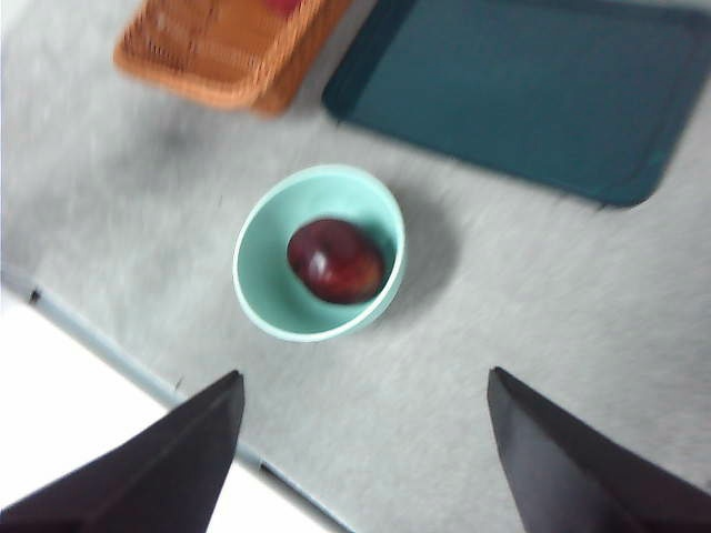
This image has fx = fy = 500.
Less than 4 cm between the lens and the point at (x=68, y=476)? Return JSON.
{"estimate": false}
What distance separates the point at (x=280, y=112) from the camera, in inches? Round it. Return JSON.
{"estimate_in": 18}
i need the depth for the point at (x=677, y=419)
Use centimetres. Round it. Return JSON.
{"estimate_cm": 27}
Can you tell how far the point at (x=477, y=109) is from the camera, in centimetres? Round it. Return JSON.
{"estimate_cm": 38}
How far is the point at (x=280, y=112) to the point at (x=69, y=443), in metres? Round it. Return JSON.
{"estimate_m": 0.33}
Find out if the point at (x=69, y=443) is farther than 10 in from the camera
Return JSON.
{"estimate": true}
